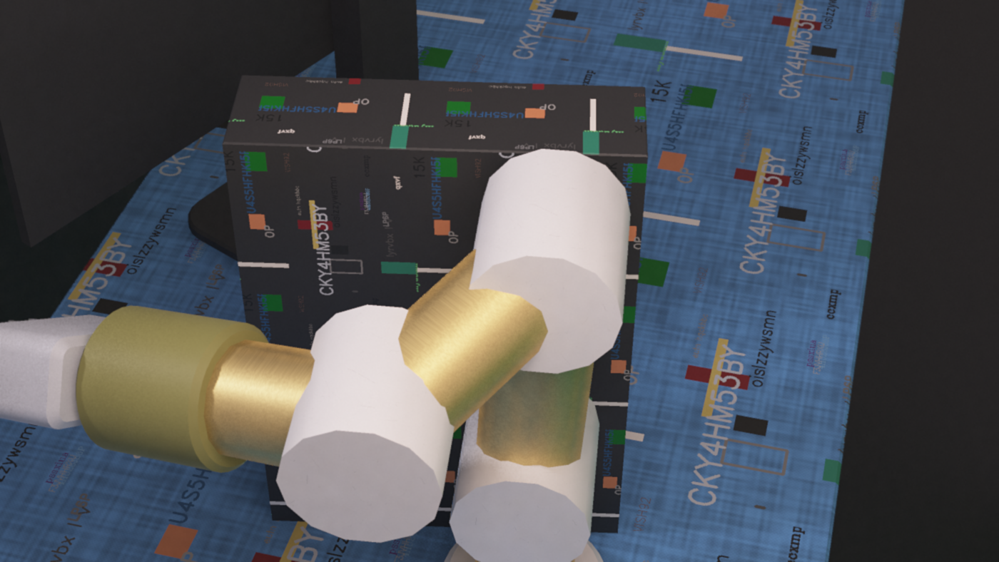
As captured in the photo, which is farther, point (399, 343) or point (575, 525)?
point (575, 525)

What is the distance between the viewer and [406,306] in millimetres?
852

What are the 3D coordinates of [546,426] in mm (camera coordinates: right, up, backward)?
(22, -69, -782)

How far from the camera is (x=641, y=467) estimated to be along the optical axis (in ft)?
3.29

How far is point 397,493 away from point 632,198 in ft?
0.66

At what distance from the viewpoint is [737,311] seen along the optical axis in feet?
3.64

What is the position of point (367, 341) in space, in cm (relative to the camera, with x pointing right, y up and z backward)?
(-5.6, -2.6, -70.3)

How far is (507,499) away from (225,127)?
55.6cm

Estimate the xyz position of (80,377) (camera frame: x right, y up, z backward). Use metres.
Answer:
(-0.188, -0.043, -0.740)

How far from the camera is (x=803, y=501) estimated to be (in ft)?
3.23

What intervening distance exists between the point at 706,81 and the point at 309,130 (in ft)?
1.91

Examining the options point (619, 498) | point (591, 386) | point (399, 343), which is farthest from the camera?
point (619, 498)

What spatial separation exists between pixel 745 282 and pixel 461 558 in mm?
332

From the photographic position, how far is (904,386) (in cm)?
231.9

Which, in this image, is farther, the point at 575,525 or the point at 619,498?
the point at 619,498

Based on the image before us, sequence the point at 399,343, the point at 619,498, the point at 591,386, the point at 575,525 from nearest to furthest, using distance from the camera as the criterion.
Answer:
1. the point at 399,343
2. the point at 575,525
3. the point at 591,386
4. the point at 619,498

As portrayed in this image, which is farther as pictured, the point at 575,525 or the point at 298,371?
the point at 575,525

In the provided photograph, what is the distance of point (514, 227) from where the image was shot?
71.6 centimetres

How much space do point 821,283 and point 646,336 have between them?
13.5 centimetres

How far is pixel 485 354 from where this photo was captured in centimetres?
70.6

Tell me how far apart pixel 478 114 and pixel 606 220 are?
10.9cm

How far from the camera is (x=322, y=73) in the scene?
131.7 centimetres

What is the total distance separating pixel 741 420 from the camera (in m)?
1.03
